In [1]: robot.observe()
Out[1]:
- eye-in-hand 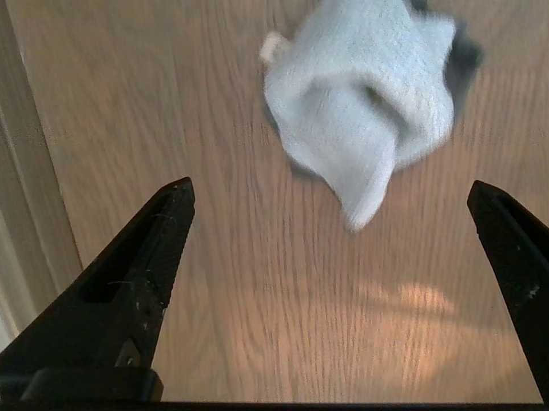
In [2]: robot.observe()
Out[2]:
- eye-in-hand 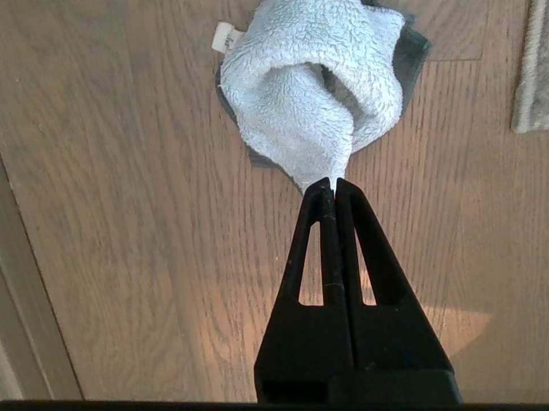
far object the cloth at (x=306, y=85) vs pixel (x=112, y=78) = pixel (x=112, y=78)
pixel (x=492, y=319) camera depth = 0.341 m
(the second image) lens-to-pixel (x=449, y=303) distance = 0.337 m
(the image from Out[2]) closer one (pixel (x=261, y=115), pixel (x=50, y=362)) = pixel (x=261, y=115)
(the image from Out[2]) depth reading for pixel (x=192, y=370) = 0.379 m
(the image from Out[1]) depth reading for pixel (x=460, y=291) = 0.305 m
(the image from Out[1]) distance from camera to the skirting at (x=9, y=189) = 0.275 m
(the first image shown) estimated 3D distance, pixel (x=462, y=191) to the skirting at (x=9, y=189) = 0.326 m
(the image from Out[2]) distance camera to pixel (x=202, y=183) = 0.301 m
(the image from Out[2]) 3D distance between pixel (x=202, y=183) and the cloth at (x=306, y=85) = 0.131 m
